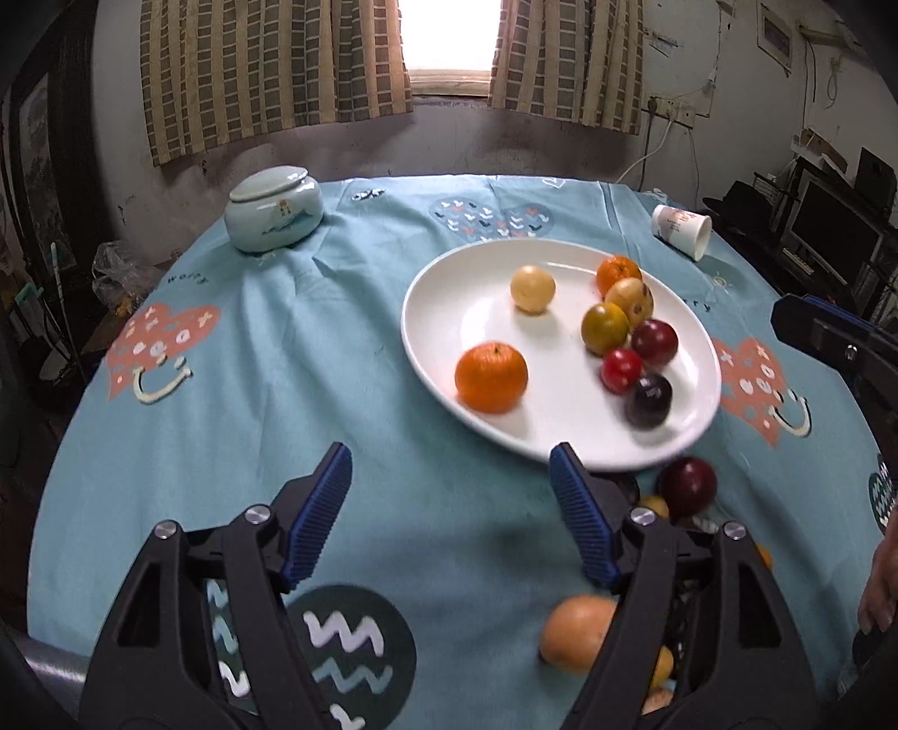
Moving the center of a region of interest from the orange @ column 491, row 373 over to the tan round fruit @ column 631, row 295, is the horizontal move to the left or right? right
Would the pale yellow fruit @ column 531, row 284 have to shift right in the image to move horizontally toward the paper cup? yes
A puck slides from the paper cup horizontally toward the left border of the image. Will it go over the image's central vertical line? yes
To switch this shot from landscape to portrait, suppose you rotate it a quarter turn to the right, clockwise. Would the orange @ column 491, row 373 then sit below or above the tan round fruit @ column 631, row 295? above
